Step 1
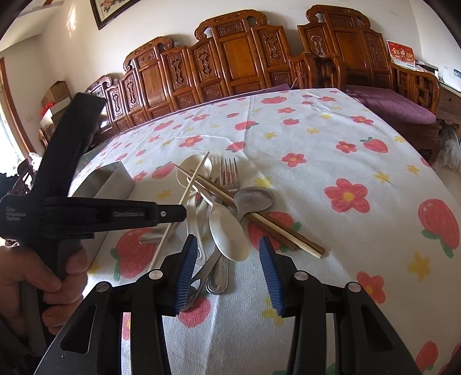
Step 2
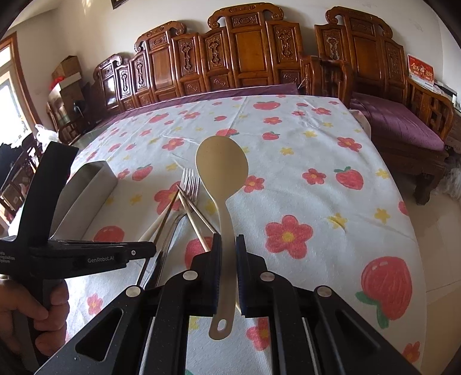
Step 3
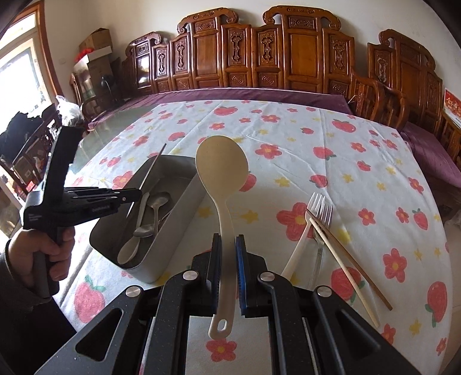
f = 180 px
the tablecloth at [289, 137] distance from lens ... 41.9 centimeters
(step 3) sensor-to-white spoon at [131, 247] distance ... 23.3 centimeters
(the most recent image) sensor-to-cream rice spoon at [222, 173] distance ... 16.2 centimeters
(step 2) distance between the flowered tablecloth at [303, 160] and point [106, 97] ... 204.6 centimeters
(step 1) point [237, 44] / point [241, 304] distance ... 136.4 centimeters
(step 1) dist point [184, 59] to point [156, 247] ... 137.4 centimeters
